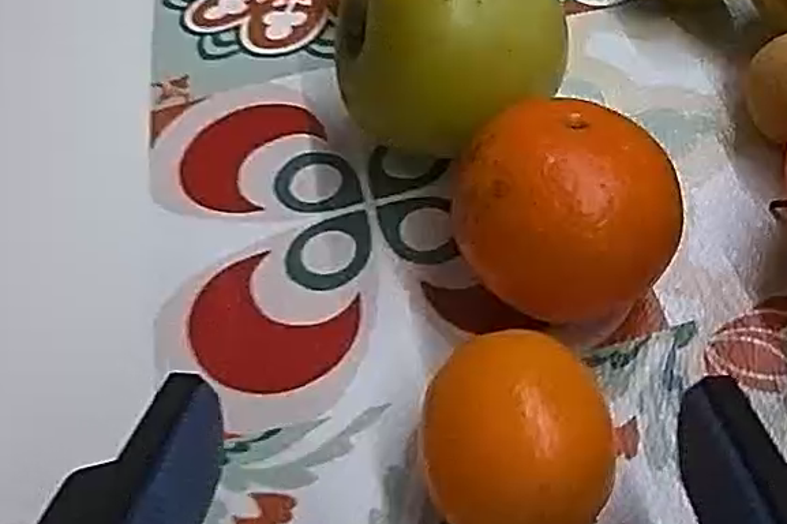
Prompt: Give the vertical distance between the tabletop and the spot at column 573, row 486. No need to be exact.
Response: 2 centimeters

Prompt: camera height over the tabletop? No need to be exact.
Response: 14 centimeters

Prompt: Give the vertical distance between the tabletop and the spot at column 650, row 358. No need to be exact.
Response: 0 centimeters

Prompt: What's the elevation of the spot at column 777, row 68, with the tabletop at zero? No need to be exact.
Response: 2 centimeters

